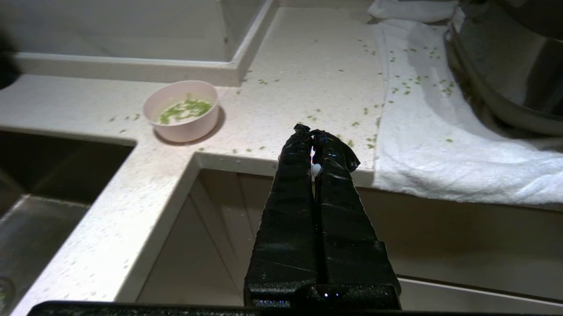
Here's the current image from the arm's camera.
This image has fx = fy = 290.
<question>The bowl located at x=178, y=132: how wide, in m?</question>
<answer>0.119</answer>
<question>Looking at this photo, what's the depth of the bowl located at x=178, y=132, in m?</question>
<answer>0.428</answer>
